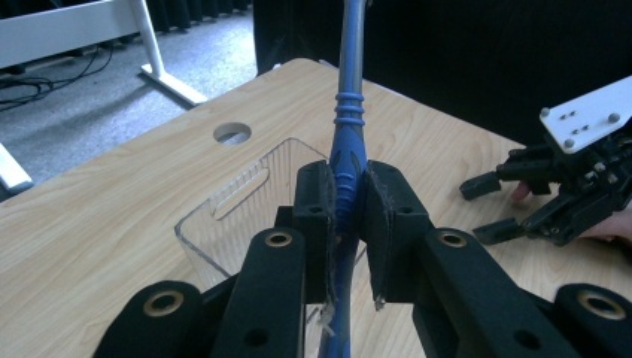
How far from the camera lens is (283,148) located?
241mm

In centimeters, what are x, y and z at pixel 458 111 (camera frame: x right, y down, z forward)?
(55.6, -26.7, 126.0)

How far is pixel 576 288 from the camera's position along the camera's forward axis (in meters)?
0.059

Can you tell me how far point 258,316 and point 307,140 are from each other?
383mm

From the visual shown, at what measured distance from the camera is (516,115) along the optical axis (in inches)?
44.52

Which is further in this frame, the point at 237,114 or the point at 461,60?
the point at 461,60

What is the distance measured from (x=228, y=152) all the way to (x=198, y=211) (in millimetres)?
222

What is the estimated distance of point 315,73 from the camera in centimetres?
56.5

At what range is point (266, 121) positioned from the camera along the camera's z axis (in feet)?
1.485

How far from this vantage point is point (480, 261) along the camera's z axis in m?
0.064

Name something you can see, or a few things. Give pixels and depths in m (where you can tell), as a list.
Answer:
- clear plastic rectangular bin (246, 196)
- blue plastic toothbrush (348, 127): 0.106 m

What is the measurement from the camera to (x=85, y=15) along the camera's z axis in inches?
52.06

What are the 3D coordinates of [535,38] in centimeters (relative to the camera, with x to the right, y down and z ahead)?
(68.1, -43.8, 99.4)

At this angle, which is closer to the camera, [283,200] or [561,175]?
[283,200]

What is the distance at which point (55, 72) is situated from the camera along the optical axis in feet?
5.483

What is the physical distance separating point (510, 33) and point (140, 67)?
170.0cm

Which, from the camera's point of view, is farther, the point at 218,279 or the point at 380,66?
the point at 380,66

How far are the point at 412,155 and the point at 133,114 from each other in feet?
4.692
